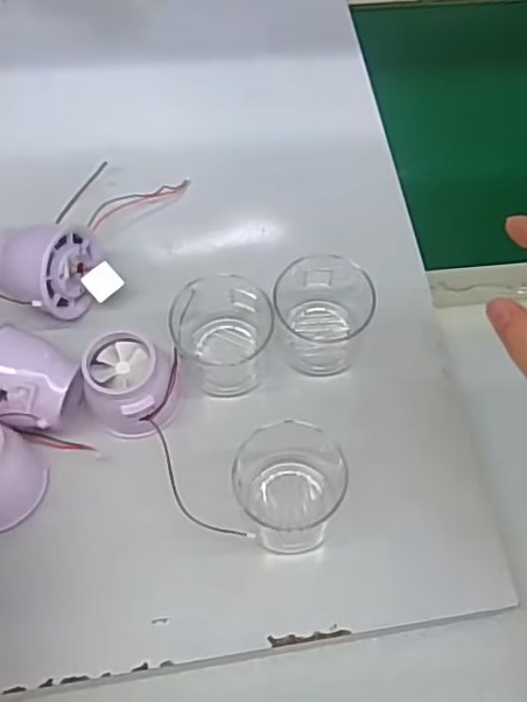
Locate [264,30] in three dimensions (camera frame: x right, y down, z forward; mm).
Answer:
(2, -271, 574)

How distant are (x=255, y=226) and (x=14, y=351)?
0.188 metres

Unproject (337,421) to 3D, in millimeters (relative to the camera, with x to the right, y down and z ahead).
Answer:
(48, 46, 419)

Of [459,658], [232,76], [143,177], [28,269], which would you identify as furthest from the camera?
[232,76]

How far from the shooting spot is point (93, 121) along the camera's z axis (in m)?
0.539

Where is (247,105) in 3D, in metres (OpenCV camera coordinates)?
(-0.011, -0.196, 0.540)

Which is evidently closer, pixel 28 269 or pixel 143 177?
pixel 28 269

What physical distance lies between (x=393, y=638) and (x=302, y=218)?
0.284m

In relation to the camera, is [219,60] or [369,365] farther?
[219,60]

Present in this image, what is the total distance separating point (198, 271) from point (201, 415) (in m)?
0.100

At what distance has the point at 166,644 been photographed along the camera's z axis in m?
0.362

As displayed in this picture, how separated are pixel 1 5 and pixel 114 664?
0.541 m

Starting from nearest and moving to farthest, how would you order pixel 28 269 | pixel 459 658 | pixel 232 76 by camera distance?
pixel 459 658, pixel 28 269, pixel 232 76

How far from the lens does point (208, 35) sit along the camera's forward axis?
22.59 inches

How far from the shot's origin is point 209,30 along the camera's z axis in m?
0.576

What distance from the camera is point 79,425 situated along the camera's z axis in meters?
0.396

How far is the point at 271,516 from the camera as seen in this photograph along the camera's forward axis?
0.377 metres

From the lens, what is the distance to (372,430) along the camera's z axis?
416 mm

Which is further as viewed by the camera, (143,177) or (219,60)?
(219,60)

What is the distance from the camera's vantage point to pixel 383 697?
0.355 m

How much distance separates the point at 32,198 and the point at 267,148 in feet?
0.587

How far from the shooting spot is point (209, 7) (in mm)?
586

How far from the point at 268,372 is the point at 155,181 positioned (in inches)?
6.92
